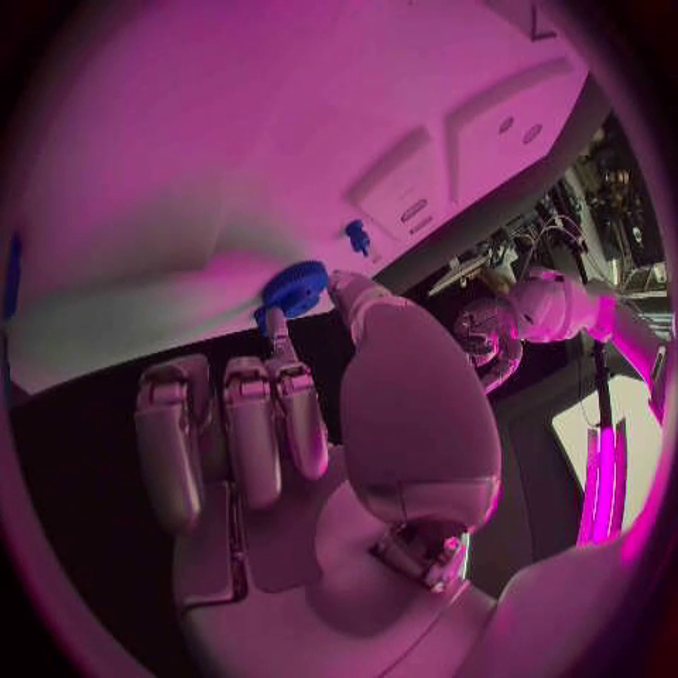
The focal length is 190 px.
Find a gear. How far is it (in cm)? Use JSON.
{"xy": [294, 290], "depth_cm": 15.1}
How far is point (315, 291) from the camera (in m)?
0.160
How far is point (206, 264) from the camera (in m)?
0.087
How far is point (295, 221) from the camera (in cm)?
9.9
